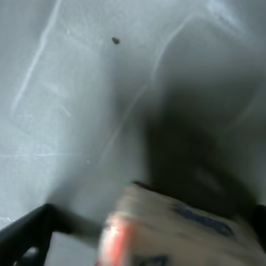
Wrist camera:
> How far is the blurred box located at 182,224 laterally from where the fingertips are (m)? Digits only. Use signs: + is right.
0.010
